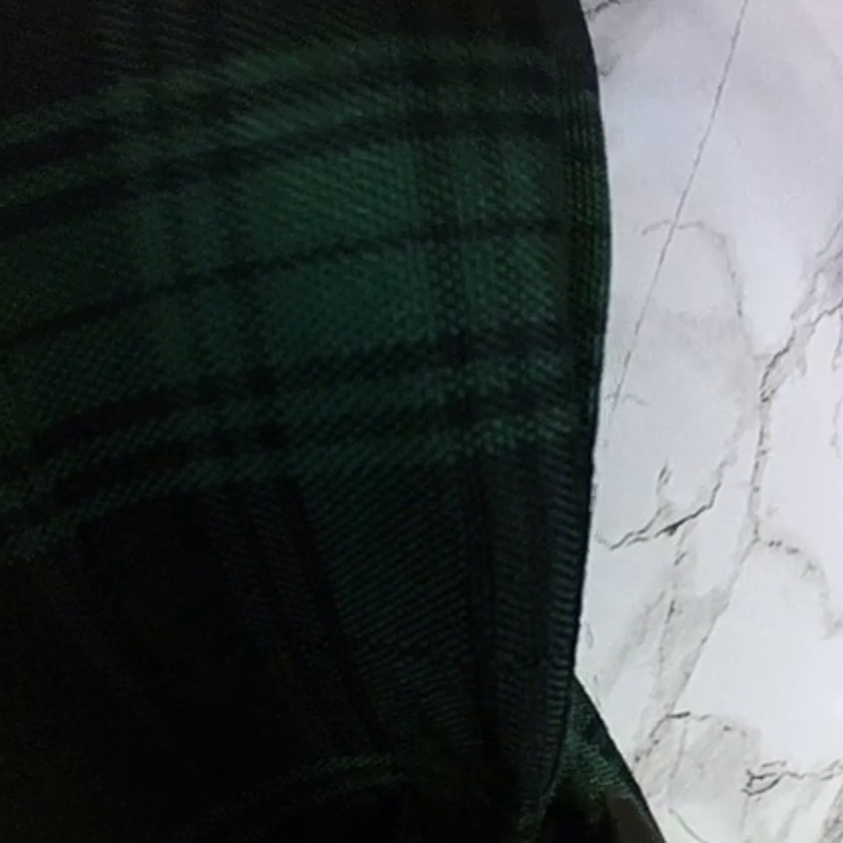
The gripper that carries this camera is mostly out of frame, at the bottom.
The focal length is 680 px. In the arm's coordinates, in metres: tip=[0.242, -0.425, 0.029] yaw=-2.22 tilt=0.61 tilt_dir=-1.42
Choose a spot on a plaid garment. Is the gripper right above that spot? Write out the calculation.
Plaid garment: at (211, 422)
Spot straight below the gripper: (510, 829)
Offset right in the image ≈ -0.038 m
Offset up in the image ≈ 0.062 m
Image right, in the arm's axes = (cos(yaw), sin(yaw)) = (cos(-2.22), sin(-2.22)) = (-0.605, -0.797)
Image up, in the arm's axes = (-sin(yaw), cos(yaw)) = (0.797, -0.605)
Move = offset right × image right + offset up × image up = -0.038 × (-0.605, -0.797) + 0.062 × (0.797, -0.605) = (0.072, -0.007) m
Target = tip + move = (0.242, -0.425) + (0.072, -0.007) = (0.314, -0.432) m
Length of the move = √(0.072² + (-0.007)²) = 0.072 m
Lined up (within 0.02 m)? 0.072 ≥ 0.02, so no
